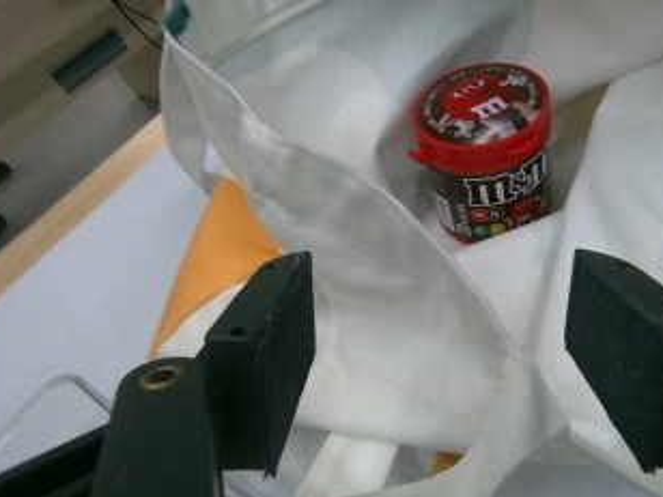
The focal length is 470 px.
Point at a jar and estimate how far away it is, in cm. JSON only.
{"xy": [485, 151], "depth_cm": 20.2}
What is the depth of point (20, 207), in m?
1.58
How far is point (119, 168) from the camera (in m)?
0.45
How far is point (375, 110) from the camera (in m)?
0.24
